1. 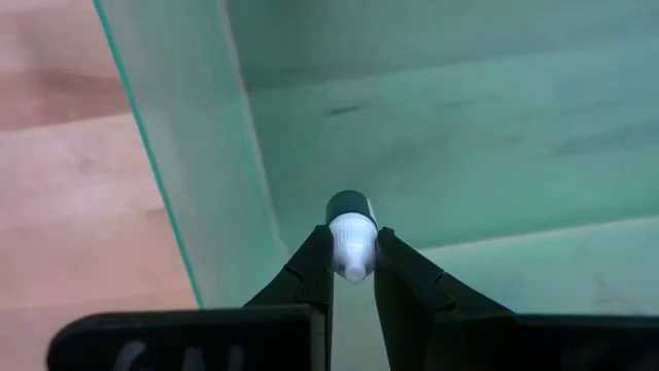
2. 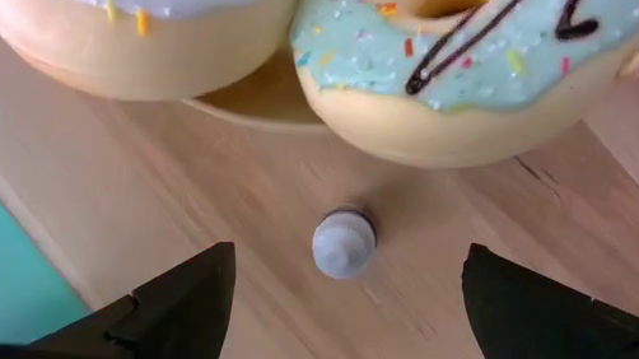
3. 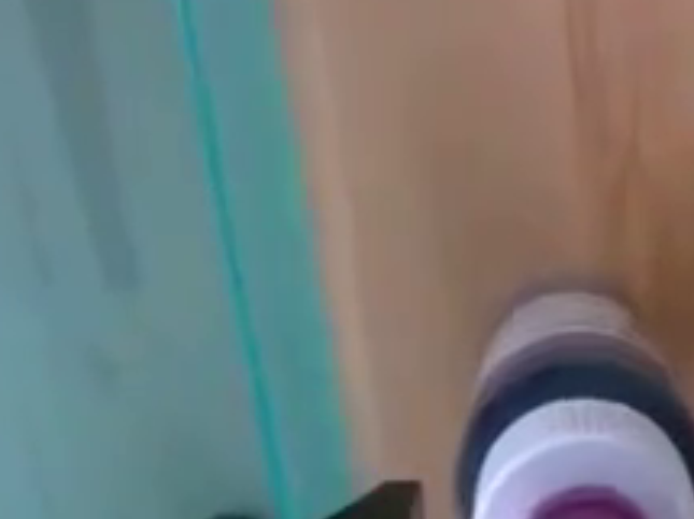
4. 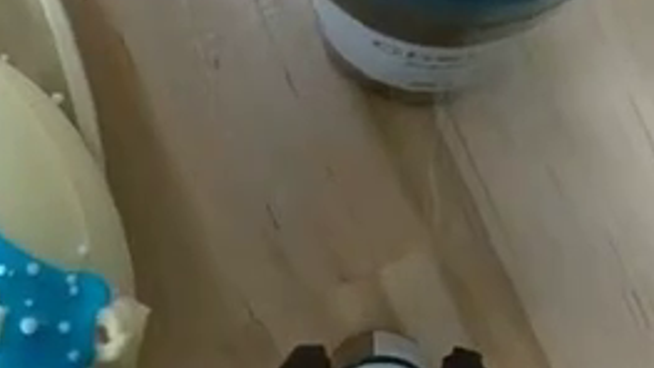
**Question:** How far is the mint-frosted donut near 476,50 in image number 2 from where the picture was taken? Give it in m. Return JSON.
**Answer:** {"estimate_m": 0.079}

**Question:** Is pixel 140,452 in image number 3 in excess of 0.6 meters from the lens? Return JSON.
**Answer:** {"estimate": false}

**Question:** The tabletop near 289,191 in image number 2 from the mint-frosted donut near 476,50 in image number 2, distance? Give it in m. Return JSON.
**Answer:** {"estimate_m": 0.085}

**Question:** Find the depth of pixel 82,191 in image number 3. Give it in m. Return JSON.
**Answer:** {"estimate_m": 0.222}

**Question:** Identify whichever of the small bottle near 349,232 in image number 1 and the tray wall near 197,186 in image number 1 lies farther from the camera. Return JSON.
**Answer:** {"estimate": "tray wall"}

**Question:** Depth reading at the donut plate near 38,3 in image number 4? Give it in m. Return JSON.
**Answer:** {"estimate_m": 0.116}

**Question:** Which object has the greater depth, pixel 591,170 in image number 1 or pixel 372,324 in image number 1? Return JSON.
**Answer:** {"estimate": "pixel 372,324 in image number 1"}

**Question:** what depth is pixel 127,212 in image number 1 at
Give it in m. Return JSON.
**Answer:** {"estimate_m": 0.151}

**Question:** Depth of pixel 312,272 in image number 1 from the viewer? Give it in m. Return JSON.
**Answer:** {"estimate_m": 0.073}

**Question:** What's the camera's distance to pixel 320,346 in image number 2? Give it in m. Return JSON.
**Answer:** {"estimate_m": 0.148}

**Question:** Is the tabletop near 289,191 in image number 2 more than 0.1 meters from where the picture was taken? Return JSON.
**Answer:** {"estimate": true}

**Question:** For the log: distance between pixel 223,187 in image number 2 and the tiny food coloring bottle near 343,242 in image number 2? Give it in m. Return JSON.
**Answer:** {"estimate_m": 0.063}

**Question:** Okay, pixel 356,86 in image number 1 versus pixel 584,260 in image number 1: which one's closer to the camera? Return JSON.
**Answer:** {"estimate": "pixel 356,86 in image number 1"}

